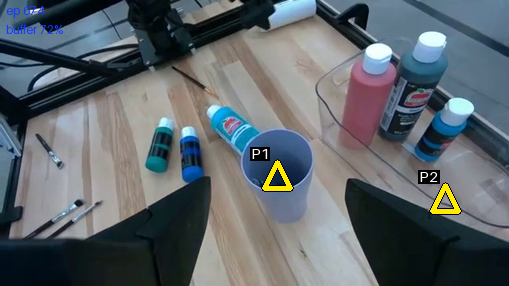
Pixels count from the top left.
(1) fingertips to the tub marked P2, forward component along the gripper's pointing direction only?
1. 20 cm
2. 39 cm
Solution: 1
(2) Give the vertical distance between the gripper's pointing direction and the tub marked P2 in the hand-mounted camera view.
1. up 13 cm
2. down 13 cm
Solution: 2
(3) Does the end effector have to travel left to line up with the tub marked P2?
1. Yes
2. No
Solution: 2
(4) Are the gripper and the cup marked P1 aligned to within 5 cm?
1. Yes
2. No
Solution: 2
